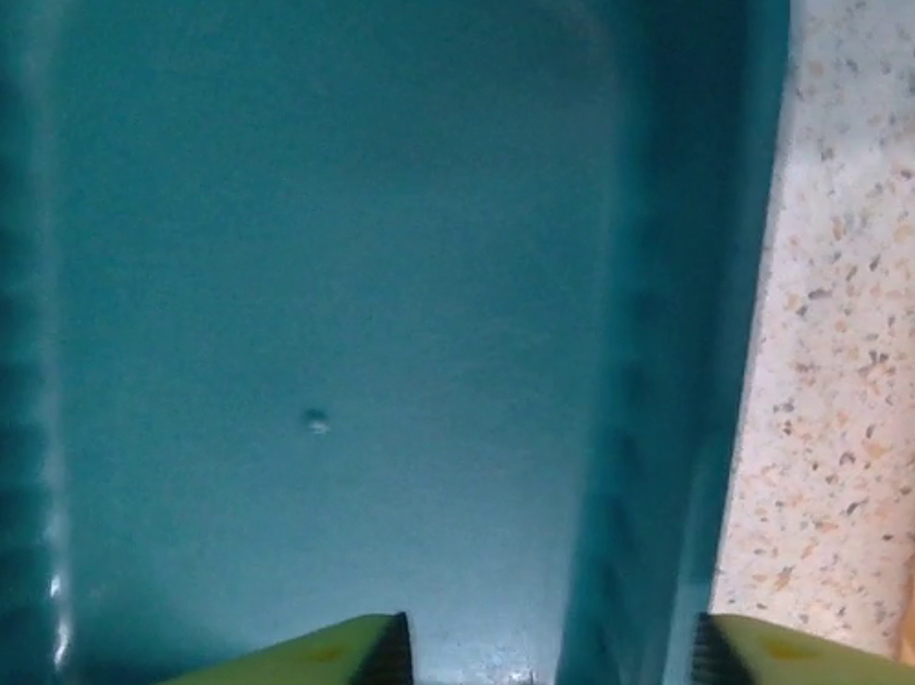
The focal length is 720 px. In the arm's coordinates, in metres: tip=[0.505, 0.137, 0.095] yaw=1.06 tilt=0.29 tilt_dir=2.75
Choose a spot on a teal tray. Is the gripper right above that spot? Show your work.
Teal tray: at (357, 237)
Where the gripper would land: (562, 472)
Offset right in the picture ≈ -0.046 m
Offset up in the picture ≈ 0.056 m
Picture right, in the arm's axes = (cos(yaw), sin(yaw)) = (cos(1.06), sin(1.06)) = (0.489, 0.872)
Picture up, in the arm's axes = (-sin(yaw), cos(yaw)) = (-0.872, 0.489)
Move = offset right × picture right + offset up × picture up = -0.046 × (0.489, 0.872) + 0.056 × (-0.872, 0.489) = (-0.071, -0.013) m
New position = tip + move = (0.505, 0.137) + (-0.071, -0.013) = (0.434, 0.124) m
Distance to move = √((-0.071)² + (-0.013)²) = 0.072 m
Lined up (within 0.02 m)? 0.072 ≥ 0.02, so no
